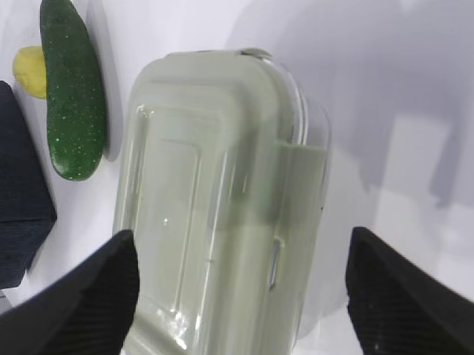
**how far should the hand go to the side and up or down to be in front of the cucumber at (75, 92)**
123 millimetres to the left and 7 millimetres up in the gripper's frame.

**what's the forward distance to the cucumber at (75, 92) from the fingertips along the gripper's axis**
Looks like 202 millimetres.

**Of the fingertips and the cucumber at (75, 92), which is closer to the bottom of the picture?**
The fingertips are nearer the bottom of the picture than the cucumber at (75, 92).

